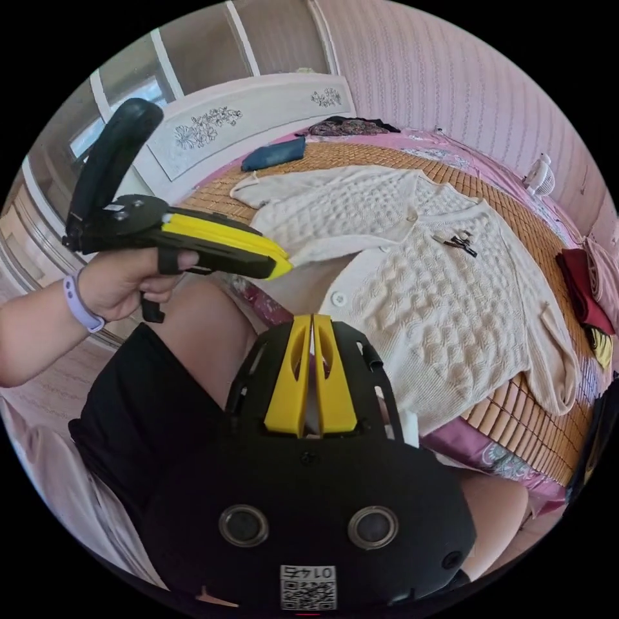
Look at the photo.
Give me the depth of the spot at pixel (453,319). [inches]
Somewhere near 7.1 in.
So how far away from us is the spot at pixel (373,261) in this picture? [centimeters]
Somewhere near 23.7 cm.
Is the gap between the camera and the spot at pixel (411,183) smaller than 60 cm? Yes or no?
Yes.
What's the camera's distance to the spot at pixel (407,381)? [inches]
Somewhere near 6.6 in.
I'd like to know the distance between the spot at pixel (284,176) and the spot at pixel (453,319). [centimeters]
Approximately 55.2 cm.
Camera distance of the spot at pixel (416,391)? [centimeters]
Around 16.1 cm.
